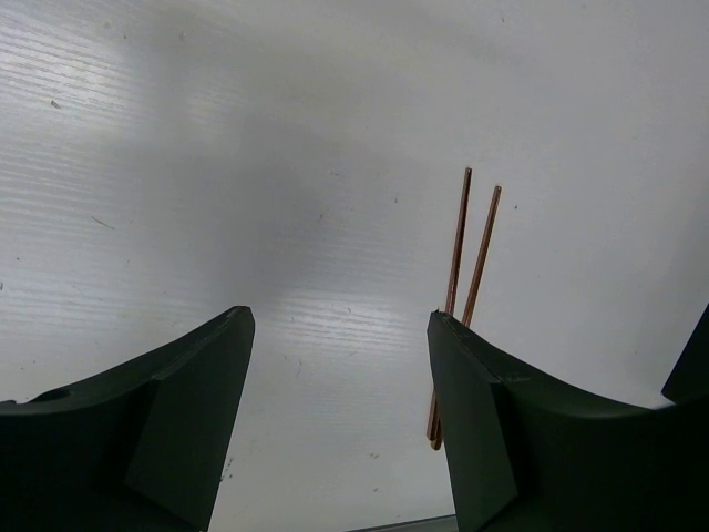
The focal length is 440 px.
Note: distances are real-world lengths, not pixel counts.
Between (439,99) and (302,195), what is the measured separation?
0.334ft

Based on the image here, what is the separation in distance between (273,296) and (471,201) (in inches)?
5.87

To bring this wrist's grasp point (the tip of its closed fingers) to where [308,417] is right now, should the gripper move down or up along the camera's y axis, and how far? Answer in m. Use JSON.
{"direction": "down", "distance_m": 0.090}

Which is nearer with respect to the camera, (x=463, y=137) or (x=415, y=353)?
(x=463, y=137)

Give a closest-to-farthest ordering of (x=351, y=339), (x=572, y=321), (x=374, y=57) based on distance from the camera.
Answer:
(x=374, y=57) < (x=351, y=339) < (x=572, y=321)

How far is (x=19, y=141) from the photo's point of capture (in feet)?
0.632

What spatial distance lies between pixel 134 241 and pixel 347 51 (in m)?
0.151

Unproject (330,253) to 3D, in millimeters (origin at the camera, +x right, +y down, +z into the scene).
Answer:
(-15, -11, 273)

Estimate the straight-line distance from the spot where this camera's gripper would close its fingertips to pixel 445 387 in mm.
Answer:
46

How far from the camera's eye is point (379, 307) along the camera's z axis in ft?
0.995

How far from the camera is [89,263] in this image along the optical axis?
0.222 metres

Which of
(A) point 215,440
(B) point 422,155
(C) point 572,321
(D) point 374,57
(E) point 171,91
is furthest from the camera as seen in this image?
(C) point 572,321

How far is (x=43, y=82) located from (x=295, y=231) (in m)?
0.136

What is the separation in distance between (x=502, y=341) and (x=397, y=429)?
114 millimetres

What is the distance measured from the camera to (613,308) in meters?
0.410

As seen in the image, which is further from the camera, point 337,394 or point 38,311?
point 337,394

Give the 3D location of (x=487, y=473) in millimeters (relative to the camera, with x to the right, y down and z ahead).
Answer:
(26, 39, 83)

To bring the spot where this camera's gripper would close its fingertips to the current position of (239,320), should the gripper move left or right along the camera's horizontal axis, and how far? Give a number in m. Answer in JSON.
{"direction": "left", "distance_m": 0.030}

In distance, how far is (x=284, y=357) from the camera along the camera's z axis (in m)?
0.288

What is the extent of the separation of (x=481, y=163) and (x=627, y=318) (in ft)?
0.843

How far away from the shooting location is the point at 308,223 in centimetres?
26.0

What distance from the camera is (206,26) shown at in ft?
0.670

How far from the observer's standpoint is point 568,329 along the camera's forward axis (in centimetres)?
39.5

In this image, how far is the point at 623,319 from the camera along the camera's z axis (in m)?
0.423

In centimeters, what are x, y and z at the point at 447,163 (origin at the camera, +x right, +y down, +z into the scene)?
(6.0, -6.9, 28.2)

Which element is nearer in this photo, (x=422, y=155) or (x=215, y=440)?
(x=215, y=440)

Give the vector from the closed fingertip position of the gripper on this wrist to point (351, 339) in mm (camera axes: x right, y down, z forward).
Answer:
(4, 32, 155)
